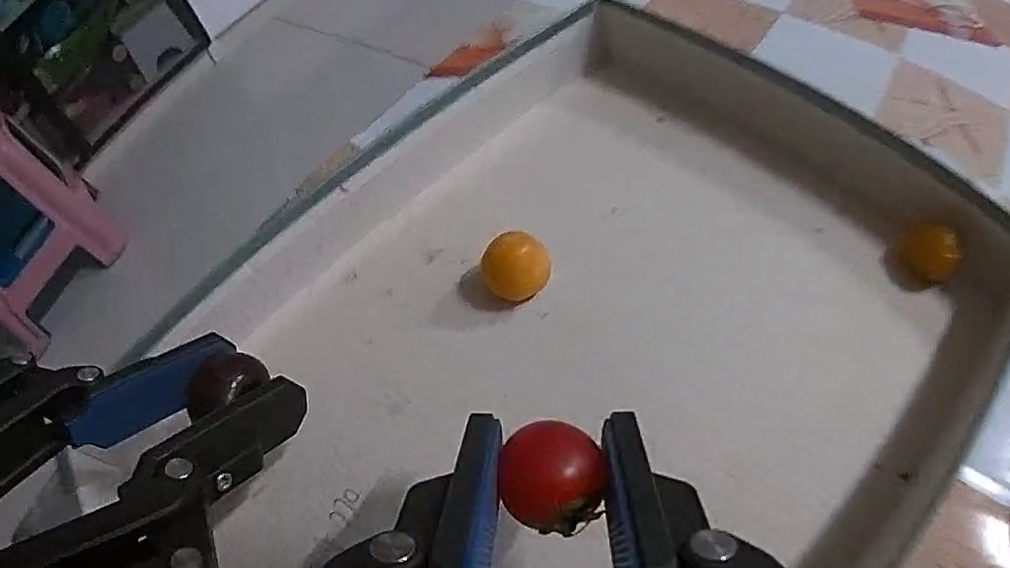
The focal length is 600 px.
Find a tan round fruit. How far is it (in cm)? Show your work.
Location: (516, 263)
Endpoints: (490, 291), (540, 241)
Size in the image = sqrt((540 - 490)^2 + (291 - 241)^2) = 71 px
True size: about 2.3 cm
Depth = focal length * true size / size in the image = 600 * 2.3 / 71 = 19.4 cm
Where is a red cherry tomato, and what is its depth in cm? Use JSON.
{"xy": [549, 464], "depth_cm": 11.0}
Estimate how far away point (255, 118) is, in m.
1.235
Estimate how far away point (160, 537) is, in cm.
9.7
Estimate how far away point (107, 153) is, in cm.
128.4
